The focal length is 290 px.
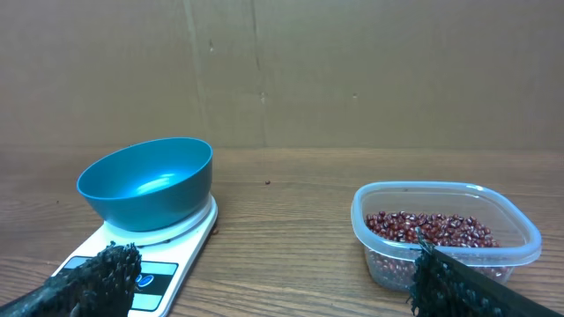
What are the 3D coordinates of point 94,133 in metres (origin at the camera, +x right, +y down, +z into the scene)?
(-0.472, -0.061, 0.724)

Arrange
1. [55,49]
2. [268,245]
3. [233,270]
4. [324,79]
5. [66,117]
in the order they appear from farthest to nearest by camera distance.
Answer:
[66,117] → [55,49] → [324,79] → [268,245] → [233,270]

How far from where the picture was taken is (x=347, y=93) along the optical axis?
56.8 centimetres

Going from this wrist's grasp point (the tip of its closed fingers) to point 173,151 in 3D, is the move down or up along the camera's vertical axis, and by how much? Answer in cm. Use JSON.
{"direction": "up", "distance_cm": 4.3}

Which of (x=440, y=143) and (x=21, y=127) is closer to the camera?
(x=440, y=143)

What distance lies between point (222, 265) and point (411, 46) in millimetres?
479

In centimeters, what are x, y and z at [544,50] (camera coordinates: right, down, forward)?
(44.1, -17.8, 47.4)

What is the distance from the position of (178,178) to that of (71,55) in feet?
1.502

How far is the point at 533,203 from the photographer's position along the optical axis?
393 mm

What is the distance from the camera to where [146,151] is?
43.8 cm

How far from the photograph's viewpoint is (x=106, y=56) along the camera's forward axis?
2.072ft

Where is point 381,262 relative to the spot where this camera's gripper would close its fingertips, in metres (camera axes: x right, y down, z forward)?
(0.096, 0.065, 0.174)

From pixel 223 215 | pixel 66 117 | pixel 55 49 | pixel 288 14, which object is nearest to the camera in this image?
pixel 223 215

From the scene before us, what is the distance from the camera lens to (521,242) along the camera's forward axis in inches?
10.11

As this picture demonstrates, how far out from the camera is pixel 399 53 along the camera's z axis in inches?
20.43

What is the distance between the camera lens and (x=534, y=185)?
1.423 ft

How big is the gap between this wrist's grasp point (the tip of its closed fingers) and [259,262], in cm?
26.0

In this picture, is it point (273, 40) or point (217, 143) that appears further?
point (217, 143)

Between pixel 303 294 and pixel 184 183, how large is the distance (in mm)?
177

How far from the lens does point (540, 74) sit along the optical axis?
1.603ft

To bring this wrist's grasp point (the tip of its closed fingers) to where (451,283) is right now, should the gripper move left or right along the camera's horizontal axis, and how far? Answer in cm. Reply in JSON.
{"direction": "right", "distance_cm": 4.8}

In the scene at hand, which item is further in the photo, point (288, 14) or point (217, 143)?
point (217, 143)

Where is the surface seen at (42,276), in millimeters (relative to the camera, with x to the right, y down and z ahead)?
(-287, 145, 343)

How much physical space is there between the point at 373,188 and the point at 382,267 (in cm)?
9.3

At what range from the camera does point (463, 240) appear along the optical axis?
28.5cm

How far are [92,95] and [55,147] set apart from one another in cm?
21.8

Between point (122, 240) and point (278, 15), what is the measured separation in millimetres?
454
